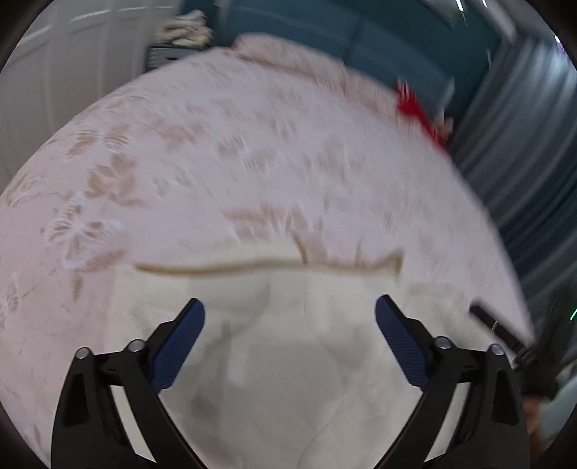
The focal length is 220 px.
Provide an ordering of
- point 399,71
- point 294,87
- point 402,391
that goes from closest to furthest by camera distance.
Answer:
1. point 402,391
2. point 294,87
3. point 399,71

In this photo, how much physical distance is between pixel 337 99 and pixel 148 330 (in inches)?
45.17

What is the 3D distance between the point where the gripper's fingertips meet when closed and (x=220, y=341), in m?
0.116

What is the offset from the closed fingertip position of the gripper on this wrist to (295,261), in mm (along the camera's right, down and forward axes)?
(9, -1, 147)

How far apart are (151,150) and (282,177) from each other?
0.782 ft

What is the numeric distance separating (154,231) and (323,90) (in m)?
1.116

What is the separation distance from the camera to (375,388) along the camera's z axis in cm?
21.1

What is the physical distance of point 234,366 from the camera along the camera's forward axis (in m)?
0.183

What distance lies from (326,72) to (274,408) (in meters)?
1.395

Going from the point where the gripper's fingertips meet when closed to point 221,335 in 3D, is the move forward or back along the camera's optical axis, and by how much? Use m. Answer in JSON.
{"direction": "forward", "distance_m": 0.067}

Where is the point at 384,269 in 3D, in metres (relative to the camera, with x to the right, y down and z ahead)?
(0.149, 0.055, 0.318)

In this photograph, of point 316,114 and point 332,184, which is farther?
point 316,114

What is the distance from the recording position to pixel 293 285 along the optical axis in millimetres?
258

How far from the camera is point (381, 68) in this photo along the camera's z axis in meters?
1.182

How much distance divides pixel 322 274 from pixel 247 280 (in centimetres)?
9.7

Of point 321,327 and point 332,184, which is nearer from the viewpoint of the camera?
point 321,327

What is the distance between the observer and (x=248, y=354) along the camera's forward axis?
0.642ft

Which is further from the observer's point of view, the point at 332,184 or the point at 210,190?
the point at 332,184

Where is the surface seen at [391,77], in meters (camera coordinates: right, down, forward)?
(0.767, -1.169, 1.223)

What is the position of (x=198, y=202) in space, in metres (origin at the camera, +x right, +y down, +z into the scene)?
(-0.123, -0.044, 0.284)

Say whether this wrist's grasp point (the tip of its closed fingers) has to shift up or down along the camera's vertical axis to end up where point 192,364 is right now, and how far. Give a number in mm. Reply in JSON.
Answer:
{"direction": "down", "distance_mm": 88}

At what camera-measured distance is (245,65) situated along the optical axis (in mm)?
836

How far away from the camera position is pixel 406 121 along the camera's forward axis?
1169 millimetres

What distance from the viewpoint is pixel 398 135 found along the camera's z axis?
101.2 centimetres

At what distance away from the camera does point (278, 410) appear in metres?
0.168

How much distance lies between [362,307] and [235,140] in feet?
1.208

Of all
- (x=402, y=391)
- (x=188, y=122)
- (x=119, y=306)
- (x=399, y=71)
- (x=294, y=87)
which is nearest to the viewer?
(x=119, y=306)
